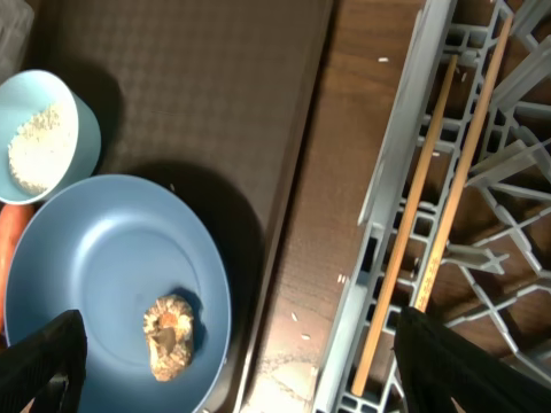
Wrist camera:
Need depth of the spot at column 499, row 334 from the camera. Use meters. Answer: 0.256
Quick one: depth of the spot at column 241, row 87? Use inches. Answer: 12.4
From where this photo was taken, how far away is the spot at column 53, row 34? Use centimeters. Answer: 36.6
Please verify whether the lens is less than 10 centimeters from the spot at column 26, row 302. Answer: no
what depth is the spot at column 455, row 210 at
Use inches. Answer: 9.9
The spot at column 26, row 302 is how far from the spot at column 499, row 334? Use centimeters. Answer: 36.1
